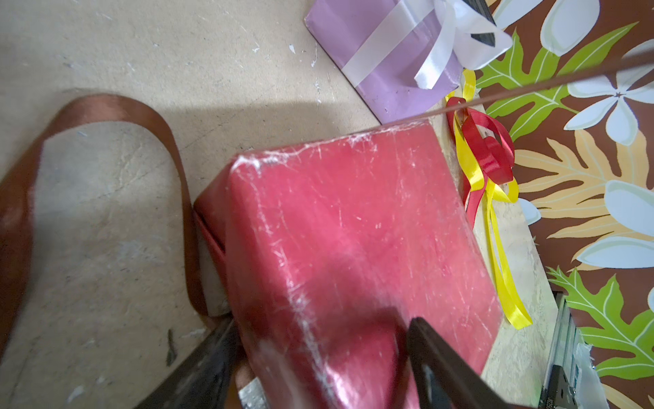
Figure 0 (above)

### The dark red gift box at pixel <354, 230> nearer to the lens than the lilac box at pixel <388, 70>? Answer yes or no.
Yes

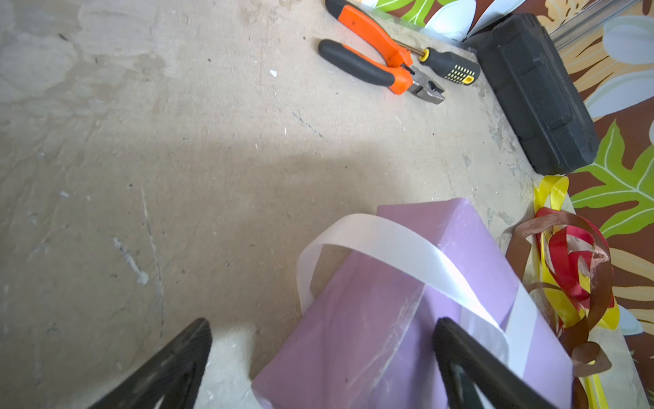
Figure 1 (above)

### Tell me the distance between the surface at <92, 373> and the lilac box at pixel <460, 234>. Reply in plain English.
Around 0.179 m.

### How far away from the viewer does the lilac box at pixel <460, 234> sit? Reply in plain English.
Maybe 0.118 m.

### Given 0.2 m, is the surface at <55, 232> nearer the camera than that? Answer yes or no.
Yes

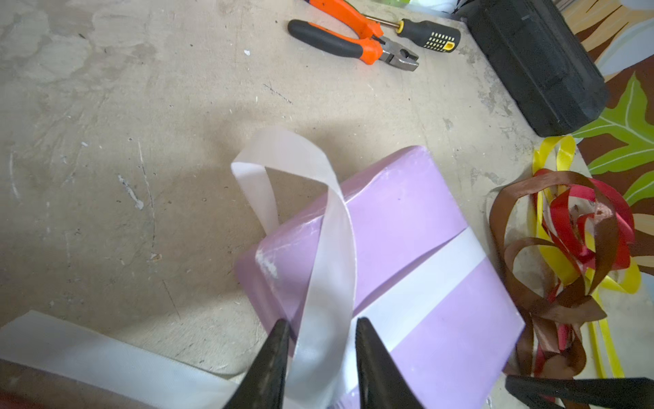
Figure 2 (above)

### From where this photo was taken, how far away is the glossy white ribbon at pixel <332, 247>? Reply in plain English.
Close to 0.107 m.

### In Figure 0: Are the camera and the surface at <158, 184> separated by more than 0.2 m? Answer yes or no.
No

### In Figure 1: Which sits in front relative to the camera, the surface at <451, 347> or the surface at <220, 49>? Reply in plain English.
I'd say the surface at <451, 347>.

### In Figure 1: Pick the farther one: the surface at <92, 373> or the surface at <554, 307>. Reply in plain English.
The farther one is the surface at <554, 307>.

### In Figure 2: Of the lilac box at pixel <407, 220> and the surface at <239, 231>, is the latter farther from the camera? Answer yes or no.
Yes

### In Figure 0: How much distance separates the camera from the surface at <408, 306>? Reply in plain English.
The surface at <408, 306> sits about 0.100 m away.

